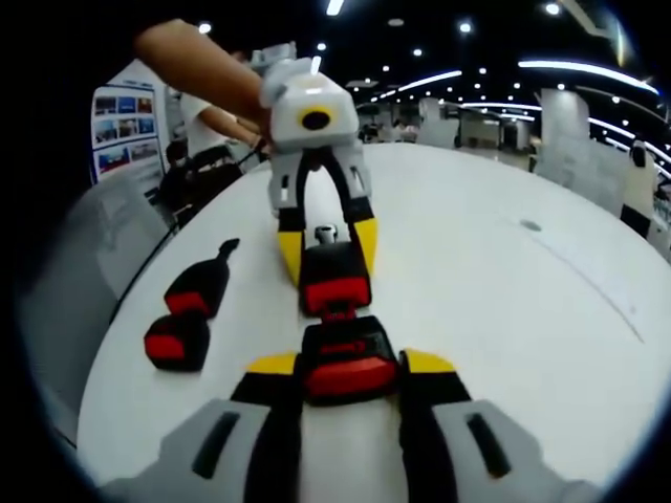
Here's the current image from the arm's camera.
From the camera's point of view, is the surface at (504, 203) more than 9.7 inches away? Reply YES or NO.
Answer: YES
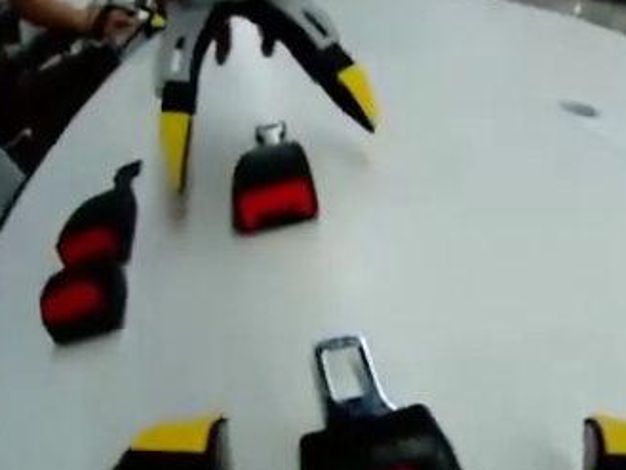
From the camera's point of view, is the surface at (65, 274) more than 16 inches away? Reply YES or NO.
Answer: NO
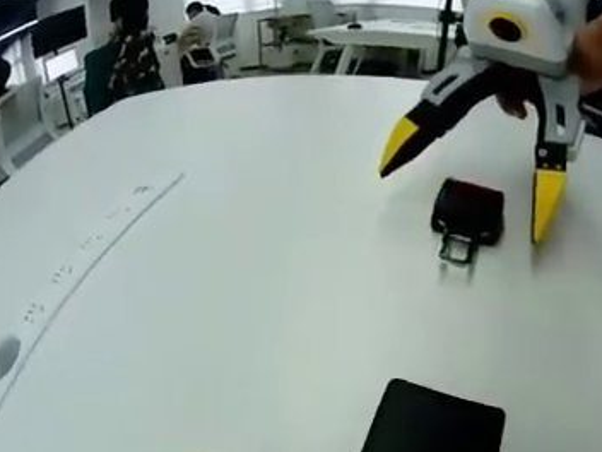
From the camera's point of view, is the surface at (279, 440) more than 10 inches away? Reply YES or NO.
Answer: NO
